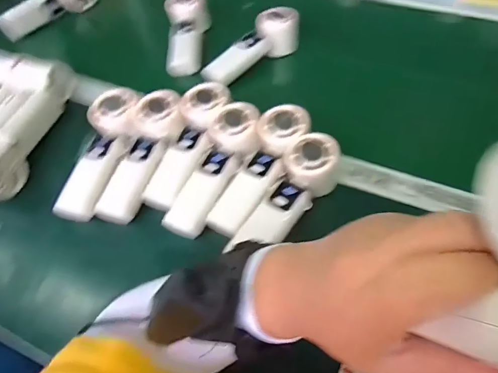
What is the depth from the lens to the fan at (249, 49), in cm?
58.2
